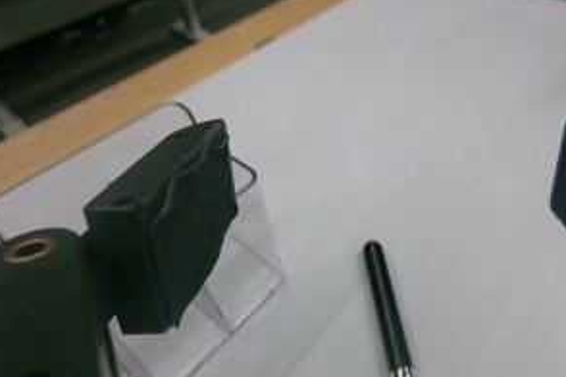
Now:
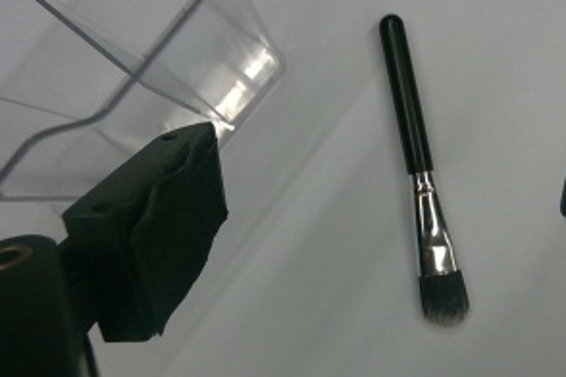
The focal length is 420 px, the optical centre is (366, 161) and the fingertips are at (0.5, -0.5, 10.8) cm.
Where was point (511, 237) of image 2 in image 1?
out of view
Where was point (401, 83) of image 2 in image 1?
[381, 289]
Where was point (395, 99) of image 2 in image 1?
[376, 303]
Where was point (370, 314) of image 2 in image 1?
out of view
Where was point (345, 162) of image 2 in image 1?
[330, 365]
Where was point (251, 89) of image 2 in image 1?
[254, 299]
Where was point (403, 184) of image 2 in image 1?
out of view
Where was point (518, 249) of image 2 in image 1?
out of view
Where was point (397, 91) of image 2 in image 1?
[378, 296]
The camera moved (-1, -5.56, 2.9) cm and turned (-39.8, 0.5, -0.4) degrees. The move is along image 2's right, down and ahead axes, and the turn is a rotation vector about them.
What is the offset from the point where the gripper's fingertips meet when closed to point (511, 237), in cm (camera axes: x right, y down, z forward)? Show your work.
Same point in image 1: out of view, so can't triangulate
Depth: about 19.3 cm
Right of the camera = (x - centre x) * depth / focal length = (511 - 366) * 19.3 / 420 = 6.7 cm
Down from the camera = (y - centre y) * depth / focal length = (237 - 161) * 19.3 / 420 = 3.5 cm
From the fingertips = (right, down, depth) - fingertips = (6.7, 3.5, 19.3) - (0.5, -0.5, 10.8) = (6.2, 4.0, 8.5) cm
Between the fingers? no
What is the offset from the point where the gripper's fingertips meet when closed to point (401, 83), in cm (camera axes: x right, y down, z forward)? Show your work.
Same point in image 1: (381, 289)
Lens distortion: small
Corrected for the turn = (381, 289) rotated by (39.8, -0.5, 0.4) degrees = (378, -16)
Parallax in y = -16 - 83 = -99 px
Pixels from centre = -16 - 161 = -177 px
Depth = (focal length * move down - pixels from centre * move ahead) / parallax = (420 * (-5.56) - (-177) * 2.9) / (-99) = (-2335.2 - (-513.3)) / (-99) = -1821.9 / (-99) = 18.4 cm
Right of the camera = (x - centre x) * depth / focal length = (401 - 366) * 18.4 / 420 = 1.5 cm
Down from the camera = (y - centre y) * depth / focal length = (83 - 161) * 18.4 / 420 = -3.4 cm
From the fingertips = (right, down, depth) - fingertips = (1.5, -3.4, 18.4) - (0.5, -0.5, 10.8) = (1.0, -2.9, 7.6) cm
Between the fingers? no
